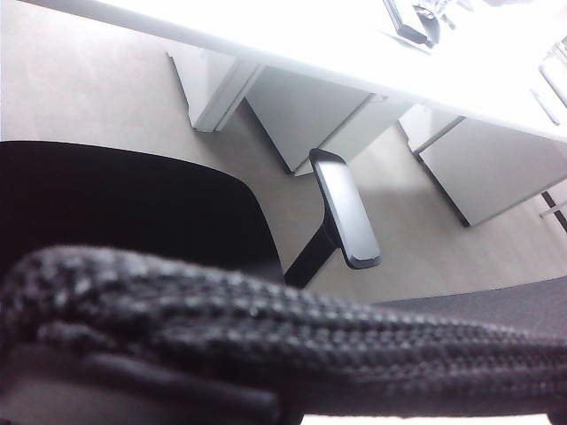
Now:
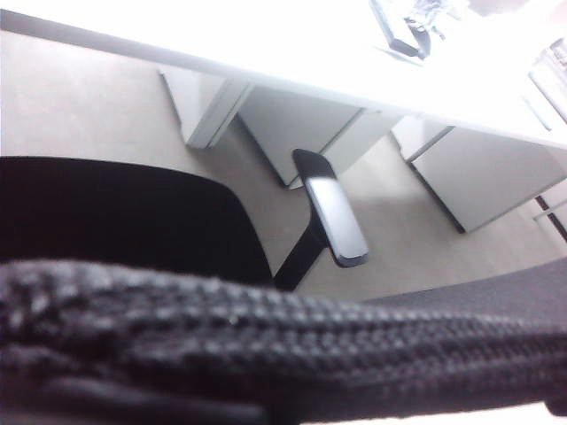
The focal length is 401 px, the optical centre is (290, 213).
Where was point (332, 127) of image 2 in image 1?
[339, 114]
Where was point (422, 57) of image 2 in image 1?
[430, 46]
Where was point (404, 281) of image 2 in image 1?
[405, 271]
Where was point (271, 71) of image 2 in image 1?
[277, 50]
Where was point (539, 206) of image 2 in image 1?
[545, 203]
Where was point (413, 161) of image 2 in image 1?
[420, 153]
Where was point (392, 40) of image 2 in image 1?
[401, 26]
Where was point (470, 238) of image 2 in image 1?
[475, 233]
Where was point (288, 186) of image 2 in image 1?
[293, 172]
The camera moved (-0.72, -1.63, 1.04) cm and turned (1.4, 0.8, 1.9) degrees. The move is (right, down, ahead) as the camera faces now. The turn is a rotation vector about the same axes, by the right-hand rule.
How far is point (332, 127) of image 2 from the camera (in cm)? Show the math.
Match in image 1: (339, 114)
Lens distortion: small
With the camera's turn undone = (339, 114) rotated by (-1.4, -0.8, -1.9) degrees = (330, 123)
Shift in y = 123 - 127 = -4 px, too small to triangulate
Depth by eye ≈ 146.8 cm
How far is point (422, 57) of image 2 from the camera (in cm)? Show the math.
Match in image 1: (430, 46)
Lens distortion: small
With the camera's turn undone = (430, 46) rotated by (-1.4, -0.8, -1.9) degrees = (417, 54)
Shift in x = 417 - 422 = -5 px, too small to triangulate
Depth by eye ≈ 94.7 cm
